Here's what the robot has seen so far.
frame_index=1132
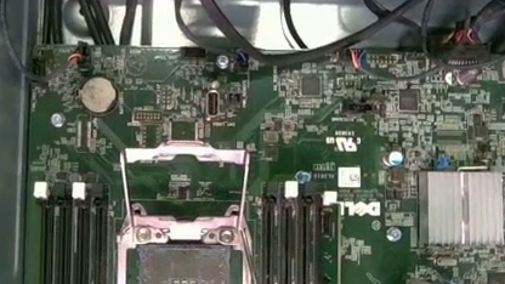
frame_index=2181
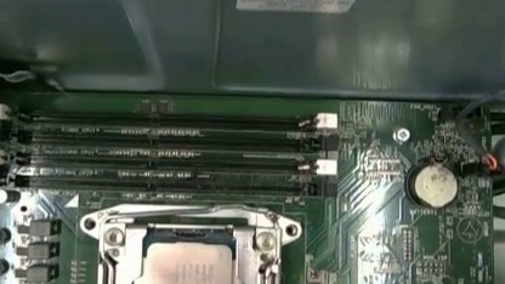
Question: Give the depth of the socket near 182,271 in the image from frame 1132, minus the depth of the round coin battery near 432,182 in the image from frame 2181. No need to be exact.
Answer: 49 mm

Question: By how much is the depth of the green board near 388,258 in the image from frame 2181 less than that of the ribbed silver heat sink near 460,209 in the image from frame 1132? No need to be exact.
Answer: 44 mm

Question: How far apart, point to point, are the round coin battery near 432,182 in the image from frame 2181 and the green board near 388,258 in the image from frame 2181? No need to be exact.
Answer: 41 mm

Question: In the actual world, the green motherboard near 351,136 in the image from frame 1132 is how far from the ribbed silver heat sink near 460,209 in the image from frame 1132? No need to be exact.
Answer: 72 mm

